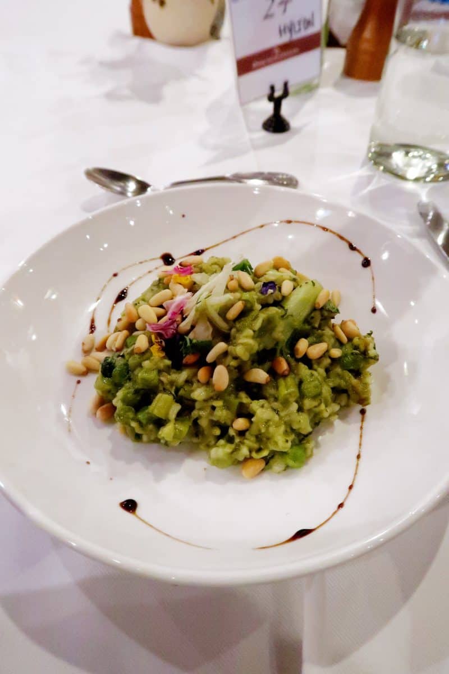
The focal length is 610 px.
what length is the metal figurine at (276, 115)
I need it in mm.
About 48 millimetres.
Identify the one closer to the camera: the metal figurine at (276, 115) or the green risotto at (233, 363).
The green risotto is nearer the lens.
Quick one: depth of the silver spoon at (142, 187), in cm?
About 48.9 centimetres from the camera.
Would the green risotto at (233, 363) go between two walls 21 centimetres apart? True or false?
True
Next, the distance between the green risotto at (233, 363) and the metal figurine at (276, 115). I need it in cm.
Best guess: 31.7 centimetres.
